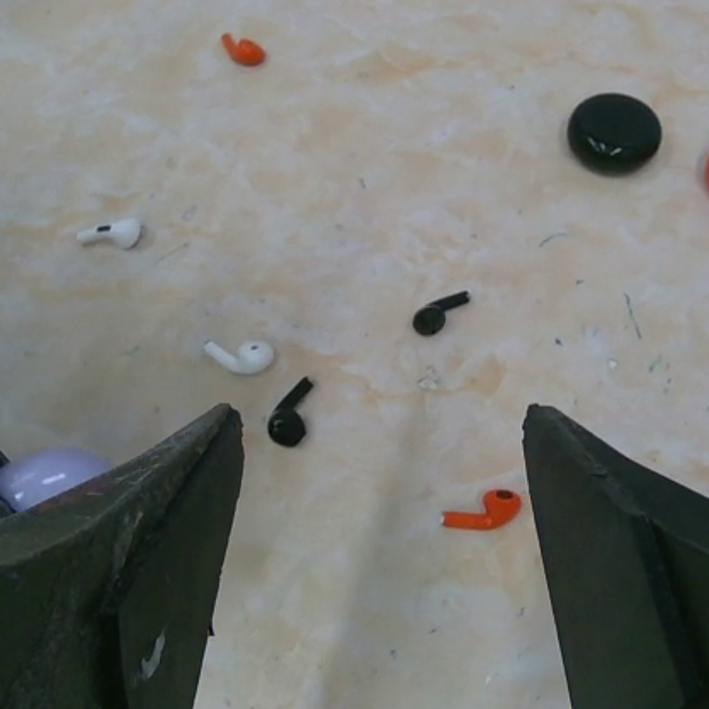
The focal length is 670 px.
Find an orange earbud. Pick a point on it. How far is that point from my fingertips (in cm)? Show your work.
Where the fingertips would meet: pixel (387, 417), depth: about 14.9 cm
Orange earbud: pixel (483, 521), depth: about 26.4 cm
Ahead = object depth - fingertip depth = 26.4 - 14.9 = 11.5 cm
Right of the fingertips: about 3.5 cm
Down from the fingertips: about 5.7 cm
Straight-line distance = sqrt(ahead^2 + right^2 + down^2) = sqrt(11.5^2 + 3.5^2 + 5.7^2) = 13.3 cm
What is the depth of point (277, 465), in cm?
28.1
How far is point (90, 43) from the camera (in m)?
0.41
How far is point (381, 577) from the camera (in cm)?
25.9
